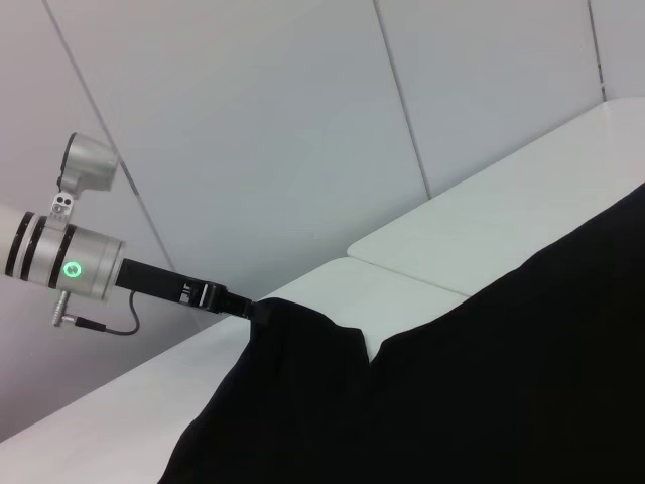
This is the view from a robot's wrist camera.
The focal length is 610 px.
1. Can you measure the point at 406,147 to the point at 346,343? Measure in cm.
Approx. 39.0 cm.
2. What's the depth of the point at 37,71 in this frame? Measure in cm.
Approx. 68.8 cm.
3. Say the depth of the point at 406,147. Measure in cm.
Approx. 90.0 cm.
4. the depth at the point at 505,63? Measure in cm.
Approx. 93.9 cm.
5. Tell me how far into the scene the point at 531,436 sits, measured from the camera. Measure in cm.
Approx. 42.0 cm.
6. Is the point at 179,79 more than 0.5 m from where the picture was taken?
Yes.
